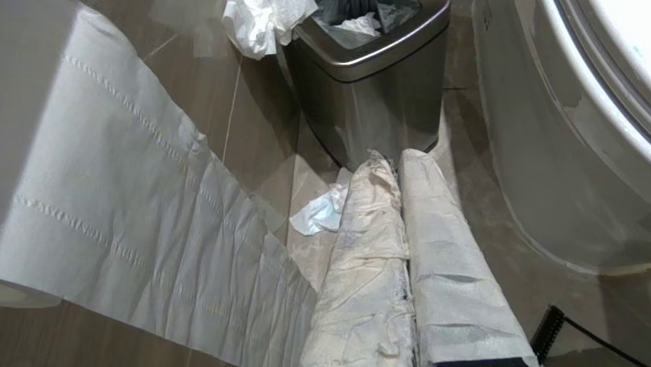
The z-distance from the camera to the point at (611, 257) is 590 mm.
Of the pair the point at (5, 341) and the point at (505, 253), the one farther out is the point at (505, 253).
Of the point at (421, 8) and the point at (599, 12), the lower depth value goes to the point at (599, 12).
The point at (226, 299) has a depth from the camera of 288 mm.
